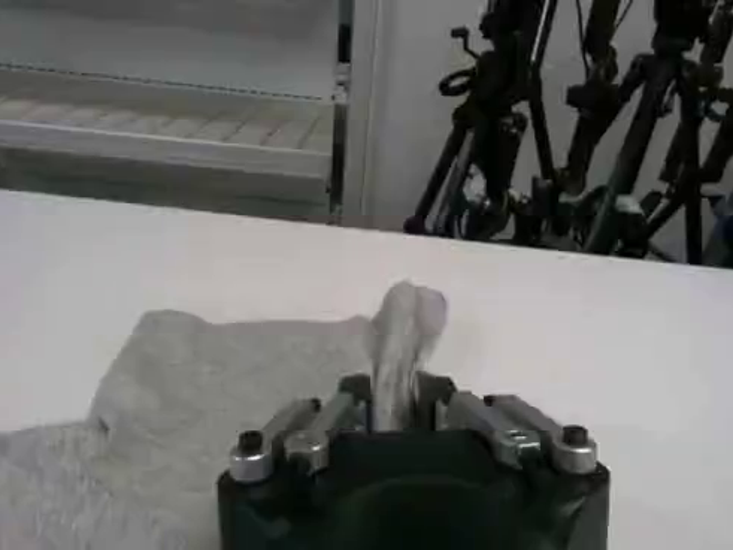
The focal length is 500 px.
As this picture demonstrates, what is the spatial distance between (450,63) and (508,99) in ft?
1.438

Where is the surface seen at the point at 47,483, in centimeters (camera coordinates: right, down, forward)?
(-11.1, 7.3, 17.4)

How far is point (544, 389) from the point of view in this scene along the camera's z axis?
0.235 meters

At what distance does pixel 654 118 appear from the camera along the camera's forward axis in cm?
82.0

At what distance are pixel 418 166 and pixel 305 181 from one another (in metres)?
0.276

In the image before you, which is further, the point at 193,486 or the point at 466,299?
the point at 466,299

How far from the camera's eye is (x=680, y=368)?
0.260 meters

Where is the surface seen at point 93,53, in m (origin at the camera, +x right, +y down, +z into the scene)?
(-0.578, -0.468, 1.069)

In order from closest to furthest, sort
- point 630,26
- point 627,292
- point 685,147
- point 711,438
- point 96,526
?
point 96,526
point 711,438
point 627,292
point 685,147
point 630,26

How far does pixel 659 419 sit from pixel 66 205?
40.7cm

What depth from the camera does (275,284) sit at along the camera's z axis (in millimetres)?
299

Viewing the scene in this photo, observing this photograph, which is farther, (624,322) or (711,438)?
(624,322)

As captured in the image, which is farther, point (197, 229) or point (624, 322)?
point (197, 229)

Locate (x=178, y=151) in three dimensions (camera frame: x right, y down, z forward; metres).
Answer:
(-0.283, -0.185, 0.758)

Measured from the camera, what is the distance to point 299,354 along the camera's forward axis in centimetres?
23.9

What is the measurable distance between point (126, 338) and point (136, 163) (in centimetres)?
105.3

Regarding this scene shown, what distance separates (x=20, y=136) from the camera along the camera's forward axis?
0.775 m

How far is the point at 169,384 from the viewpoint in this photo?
0.219 metres

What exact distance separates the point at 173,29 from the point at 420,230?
0.672 meters

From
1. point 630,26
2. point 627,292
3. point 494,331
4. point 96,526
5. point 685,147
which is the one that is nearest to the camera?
point 96,526

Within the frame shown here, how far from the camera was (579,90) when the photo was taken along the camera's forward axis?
75.8cm

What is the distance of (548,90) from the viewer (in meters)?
1.130

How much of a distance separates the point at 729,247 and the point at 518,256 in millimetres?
837
